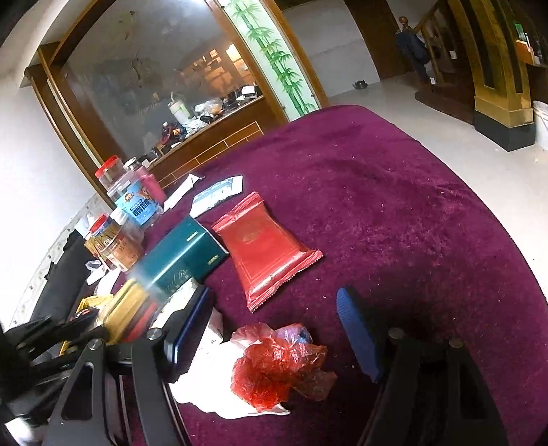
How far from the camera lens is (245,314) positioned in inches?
7.89

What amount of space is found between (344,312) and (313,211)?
183mm

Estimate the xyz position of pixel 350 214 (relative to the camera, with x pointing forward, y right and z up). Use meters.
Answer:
(0.234, 0.084, 0.009)

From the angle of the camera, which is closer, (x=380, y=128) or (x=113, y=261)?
(x=380, y=128)

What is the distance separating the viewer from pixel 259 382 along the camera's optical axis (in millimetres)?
112

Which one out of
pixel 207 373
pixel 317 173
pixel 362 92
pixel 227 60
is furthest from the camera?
pixel 362 92

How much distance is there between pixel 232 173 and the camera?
1.673ft

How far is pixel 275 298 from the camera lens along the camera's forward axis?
19.7 cm

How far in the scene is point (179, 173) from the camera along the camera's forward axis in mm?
1241

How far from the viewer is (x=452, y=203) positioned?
16.3 cm

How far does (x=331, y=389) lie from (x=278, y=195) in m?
0.28

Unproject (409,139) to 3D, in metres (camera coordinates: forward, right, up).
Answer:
(0.282, 0.212, 0.133)

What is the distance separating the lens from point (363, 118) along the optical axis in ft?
1.35

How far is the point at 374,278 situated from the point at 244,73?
1.29 meters

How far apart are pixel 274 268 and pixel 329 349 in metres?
0.09

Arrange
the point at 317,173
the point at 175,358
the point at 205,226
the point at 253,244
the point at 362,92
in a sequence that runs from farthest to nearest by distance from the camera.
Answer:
the point at 362,92 → the point at 205,226 → the point at 317,173 → the point at 253,244 → the point at 175,358

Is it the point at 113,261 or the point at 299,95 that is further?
the point at 299,95

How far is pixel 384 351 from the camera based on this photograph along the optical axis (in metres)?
0.06

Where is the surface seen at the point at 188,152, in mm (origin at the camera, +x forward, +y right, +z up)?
(1163, -495, 411)

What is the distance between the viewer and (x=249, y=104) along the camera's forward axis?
1.03 meters

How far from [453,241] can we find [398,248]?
0.05m

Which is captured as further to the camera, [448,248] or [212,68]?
[212,68]

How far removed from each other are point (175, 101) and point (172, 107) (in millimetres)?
49
